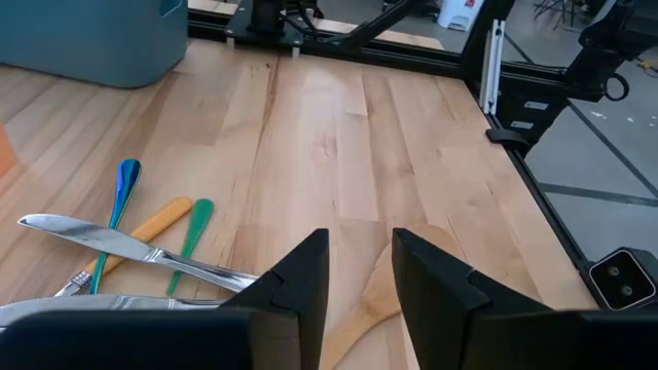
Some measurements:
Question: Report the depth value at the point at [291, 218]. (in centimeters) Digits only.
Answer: 31.6

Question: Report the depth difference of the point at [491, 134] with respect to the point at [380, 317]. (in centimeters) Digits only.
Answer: 22.0

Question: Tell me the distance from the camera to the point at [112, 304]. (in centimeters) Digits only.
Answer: 22.4

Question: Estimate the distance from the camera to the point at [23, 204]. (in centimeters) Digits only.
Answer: 27.8

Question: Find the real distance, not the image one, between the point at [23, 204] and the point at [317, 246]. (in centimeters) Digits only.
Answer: 31.8

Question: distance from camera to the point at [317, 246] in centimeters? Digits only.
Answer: 9.0

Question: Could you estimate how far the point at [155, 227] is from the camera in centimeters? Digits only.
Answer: 27.6

